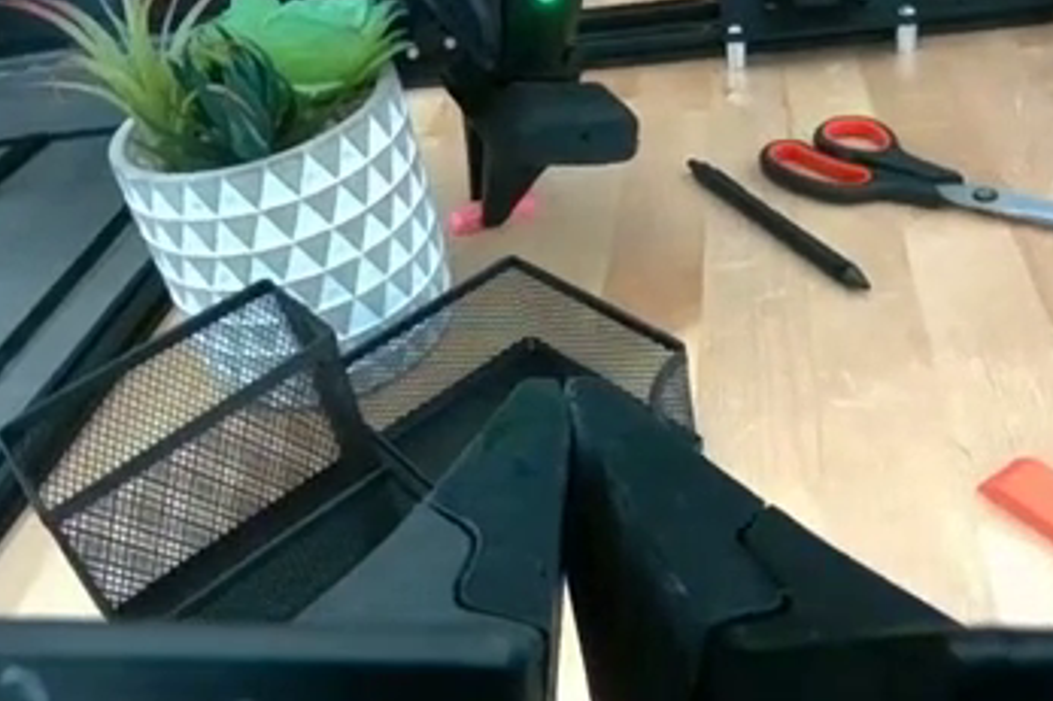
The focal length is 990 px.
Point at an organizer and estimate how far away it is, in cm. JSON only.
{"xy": [235, 456], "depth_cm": 32.0}
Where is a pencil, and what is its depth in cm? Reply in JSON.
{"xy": [714, 177], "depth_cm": 53.2}
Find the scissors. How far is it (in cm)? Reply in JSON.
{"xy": [848, 168], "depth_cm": 50.7}
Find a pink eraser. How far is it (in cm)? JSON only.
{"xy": [465, 220], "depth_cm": 56.3}
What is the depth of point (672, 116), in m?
0.617
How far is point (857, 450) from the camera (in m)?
0.363
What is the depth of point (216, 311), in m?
0.348
